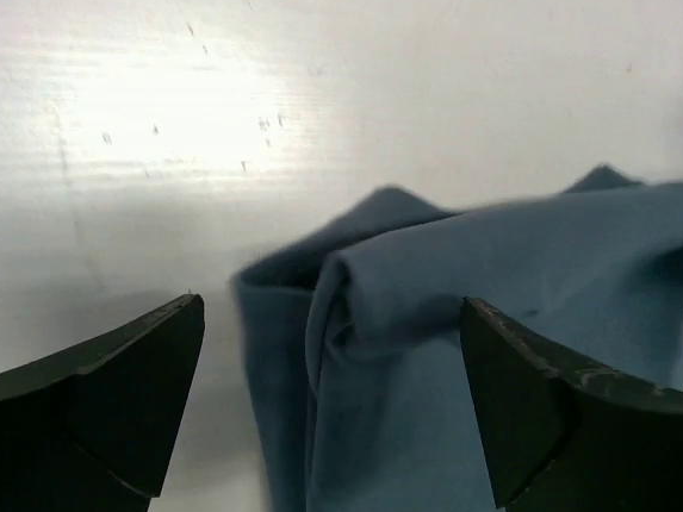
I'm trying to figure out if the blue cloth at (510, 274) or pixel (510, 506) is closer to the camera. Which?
Pixel (510, 506)
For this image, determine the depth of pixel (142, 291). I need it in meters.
0.184 m
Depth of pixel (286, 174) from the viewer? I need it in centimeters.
19.9 cm
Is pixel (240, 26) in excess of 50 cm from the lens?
No
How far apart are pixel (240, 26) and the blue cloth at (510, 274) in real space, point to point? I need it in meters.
0.147 m
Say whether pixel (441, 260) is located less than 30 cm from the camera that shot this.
Yes
